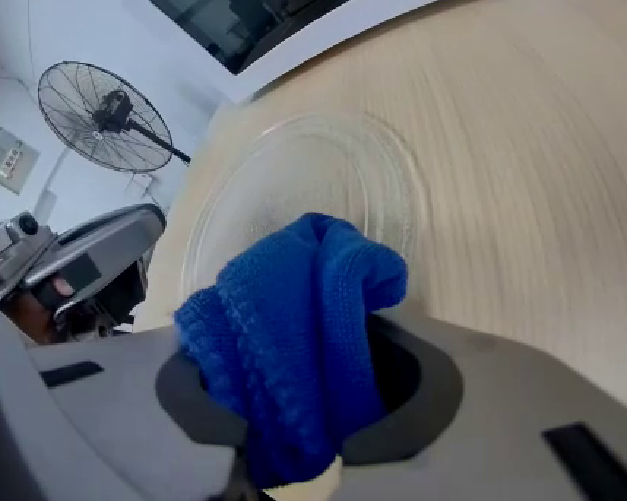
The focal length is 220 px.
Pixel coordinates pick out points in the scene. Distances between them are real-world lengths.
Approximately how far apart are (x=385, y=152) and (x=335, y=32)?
7.15 inches

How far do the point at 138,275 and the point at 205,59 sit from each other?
296mm

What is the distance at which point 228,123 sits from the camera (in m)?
0.341

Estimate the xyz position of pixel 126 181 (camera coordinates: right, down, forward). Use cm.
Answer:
(-208.5, -65.1, 194.3)

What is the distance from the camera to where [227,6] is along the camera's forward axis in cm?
14.6

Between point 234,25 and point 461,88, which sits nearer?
point 461,88

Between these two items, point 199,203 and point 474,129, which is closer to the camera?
point 474,129

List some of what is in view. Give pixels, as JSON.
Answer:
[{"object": "blue knitted cloth", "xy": [287, 324]}]

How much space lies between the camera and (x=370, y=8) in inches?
5.48

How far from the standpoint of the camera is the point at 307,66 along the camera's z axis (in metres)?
0.243

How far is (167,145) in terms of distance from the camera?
3.346 ft

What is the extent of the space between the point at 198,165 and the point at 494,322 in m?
0.440

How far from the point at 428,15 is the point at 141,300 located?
0.413m

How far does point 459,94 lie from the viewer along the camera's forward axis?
112mm

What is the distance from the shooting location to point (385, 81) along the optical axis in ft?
0.501

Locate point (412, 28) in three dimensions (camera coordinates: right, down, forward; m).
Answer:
(0.109, -0.227, 0.148)

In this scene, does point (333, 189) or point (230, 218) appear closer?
point (333, 189)

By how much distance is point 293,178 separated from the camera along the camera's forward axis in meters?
0.184
